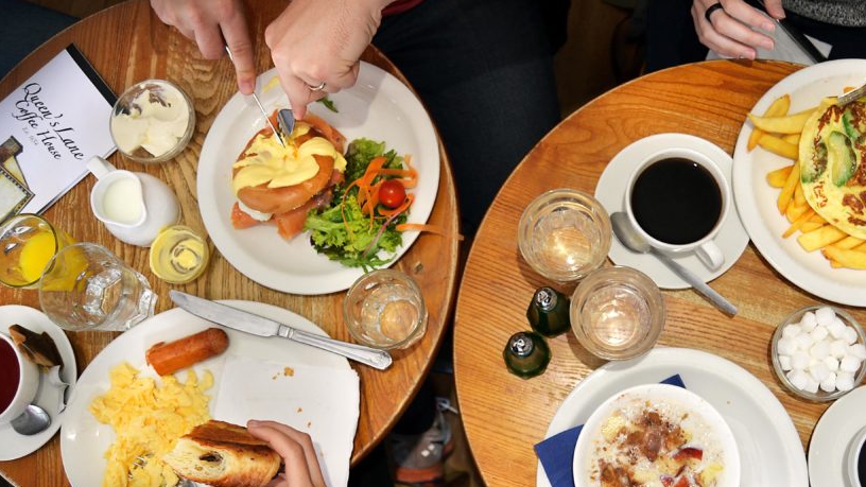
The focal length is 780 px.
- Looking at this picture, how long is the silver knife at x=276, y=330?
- Best guess, 0.216 m.
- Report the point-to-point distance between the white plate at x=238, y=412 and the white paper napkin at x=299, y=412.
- Straight line: 0.065 m.
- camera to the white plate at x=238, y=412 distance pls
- The camera is 0.754 m from the white plate at x=238, y=412.
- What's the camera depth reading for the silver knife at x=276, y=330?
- Looks like 0.736 m.
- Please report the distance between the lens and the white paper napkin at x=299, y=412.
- I'd estimate 0.742 m.
